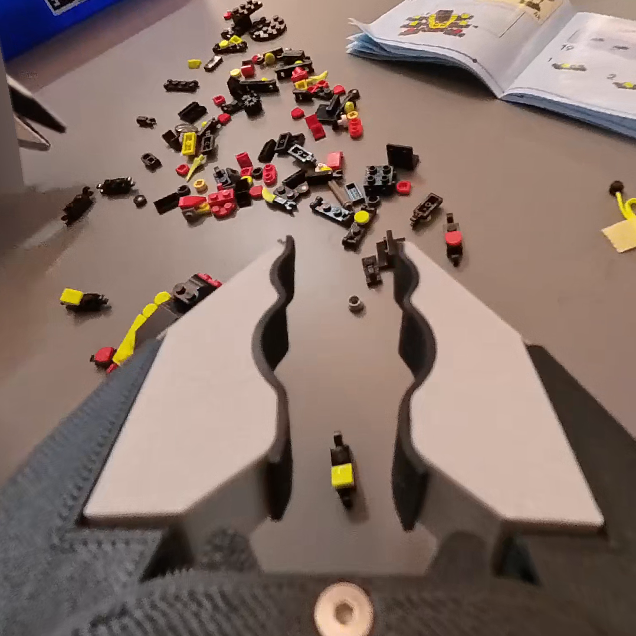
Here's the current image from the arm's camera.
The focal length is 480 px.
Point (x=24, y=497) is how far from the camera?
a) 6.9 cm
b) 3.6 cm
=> a) 6.9 cm
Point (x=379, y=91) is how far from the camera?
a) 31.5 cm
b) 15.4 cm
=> a) 31.5 cm
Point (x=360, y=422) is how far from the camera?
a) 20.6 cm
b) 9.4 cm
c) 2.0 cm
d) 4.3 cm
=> a) 20.6 cm
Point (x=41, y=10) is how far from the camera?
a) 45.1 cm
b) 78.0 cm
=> a) 45.1 cm
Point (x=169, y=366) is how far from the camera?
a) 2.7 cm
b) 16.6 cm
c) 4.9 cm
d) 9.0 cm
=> d) 9.0 cm
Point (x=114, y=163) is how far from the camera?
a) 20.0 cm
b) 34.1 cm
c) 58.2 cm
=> b) 34.1 cm
